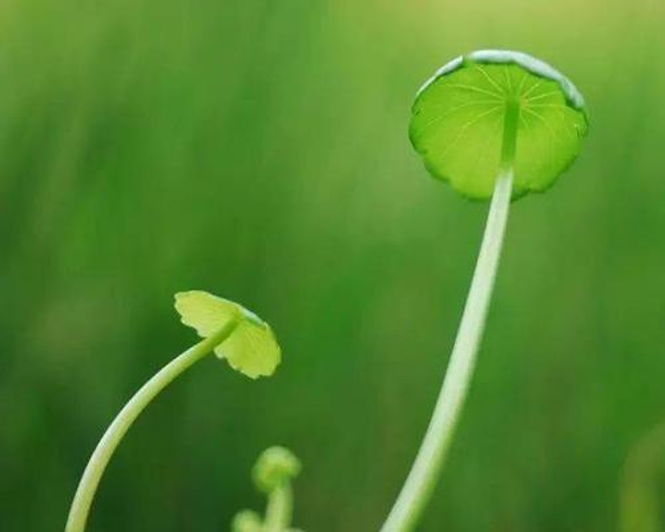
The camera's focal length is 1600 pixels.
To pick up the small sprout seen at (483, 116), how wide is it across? 2.0 centimetres or so.
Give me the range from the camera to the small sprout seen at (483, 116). It's about 18.5 centimetres away.
